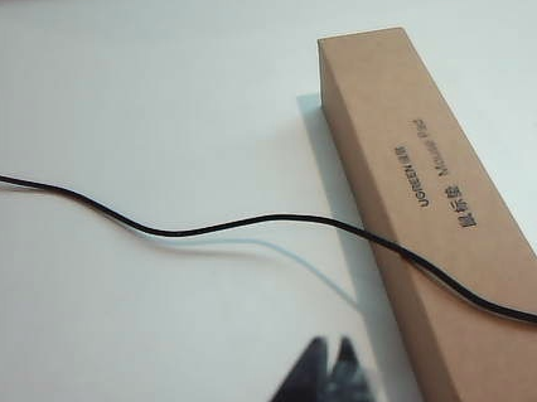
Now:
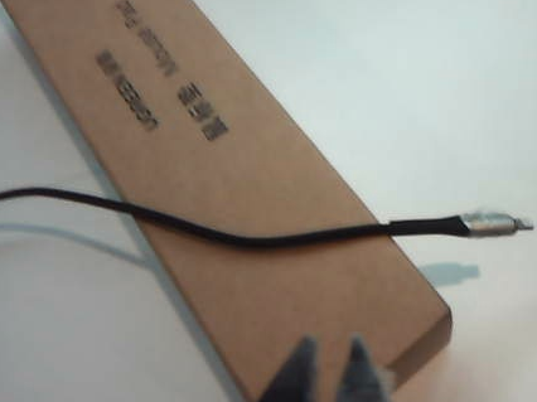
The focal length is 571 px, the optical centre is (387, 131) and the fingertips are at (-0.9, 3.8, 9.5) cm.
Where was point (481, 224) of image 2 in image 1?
out of view
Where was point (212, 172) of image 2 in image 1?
[460, 247]
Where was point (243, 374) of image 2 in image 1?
[463, 395]
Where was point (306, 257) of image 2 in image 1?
[521, 330]
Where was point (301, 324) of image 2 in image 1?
[510, 375]
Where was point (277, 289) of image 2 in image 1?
[496, 344]
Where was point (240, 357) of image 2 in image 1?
[461, 380]
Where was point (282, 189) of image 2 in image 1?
[509, 277]
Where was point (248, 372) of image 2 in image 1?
[467, 394]
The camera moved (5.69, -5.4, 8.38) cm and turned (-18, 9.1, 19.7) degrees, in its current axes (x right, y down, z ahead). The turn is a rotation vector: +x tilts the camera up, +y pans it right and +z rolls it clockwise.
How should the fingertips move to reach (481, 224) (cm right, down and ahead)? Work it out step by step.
In image 1: out of view, so can't triangulate
Depth by eye ≈ 19.6 cm
Right of the camera = (x − centre x) × depth / focal length = (481 − 387) × 19.6 / 571 = 3.2 cm
Down from the camera = (y − centre y) × depth / focal length = (224 − 131) × 19.6 / 571 = 3.2 cm
Offset = (right, down, depth) − fingertips = (3.2, 3.2, 19.6) − (-0.9, 3.8, 9.5) = (4.1, -0.6, 10.1) cm
Between the fingers? no
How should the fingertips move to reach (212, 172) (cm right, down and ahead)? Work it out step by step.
In image 1: (460, 247)
Lens distortion: small
Corrected for the turn = (460, 247) rotated by (18, -9.1, -19.7) degrees = (373, 53)
Parallax in x = 373 − 212 = 161 px
Pixels from centre = 373 − 387 = -14 px
Depth = (focal length × move right − pixels from centre × move ahead) / parallax = (571 × 5.69 − (-14) × 8.38) / 161 = (3248.99 − (-117.32)) / 161 = 3366.31 / 161 = 20.9 cm
Right of the camera = (x − centre x) × depth / focal length = (212 − 387) × 20.9 / 571 = -6.4 cm
Down from the camera = (y − centre y) × depth / focal length = (172 − 131) × 20.9 / 571 = 1.5 cm
Offset = (right, down, depth) − fingertips = (-6.4, 1.5, 20.9) − (-0.9, 3.8, 9.5) = (-5.5, -2.3, 11.4) cm
Between the fingers? no
